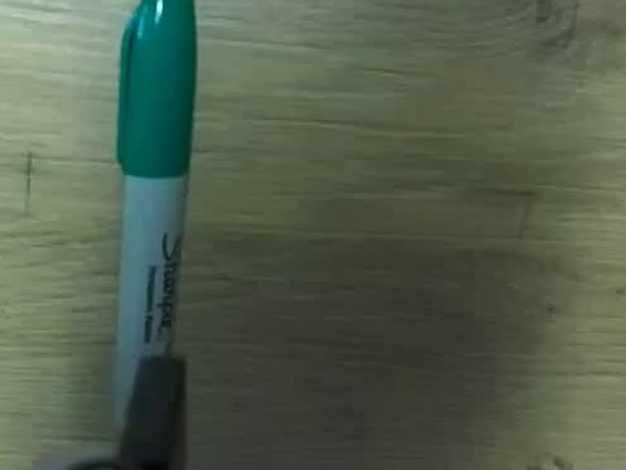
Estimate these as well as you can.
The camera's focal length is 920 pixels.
<question>Tell me how far into the scene the green marker seen at (153, 198) sits, measured from the camera.</question>
<answer>26.1 centimeters</answer>
<question>Can you tell how far the point at (598, 108) is from the camera?</question>
<answer>29.6 centimeters</answer>
<question>Could you estimate how far the point at (443, 69) is from the camera?</question>
<answer>28.4 centimeters</answer>
<question>Who is nearer to the camera, the point at (40, 38) or the point at (520, 412)?</question>
<answer>The point at (40, 38)</answer>
<question>Quick check: how far is the green marker seen at (153, 198) from the point at (598, 108)?</question>
<answer>14.0 centimeters</answer>
<question>What's the straight distance from the point at (40, 38) over to the point at (348, 56)?</question>
<answer>8.8 centimeters</answer>
<question>what's the real distance the point at (520, 412) to the point at (291, 313)</question>
<answer>9.0 centimeters</answer>
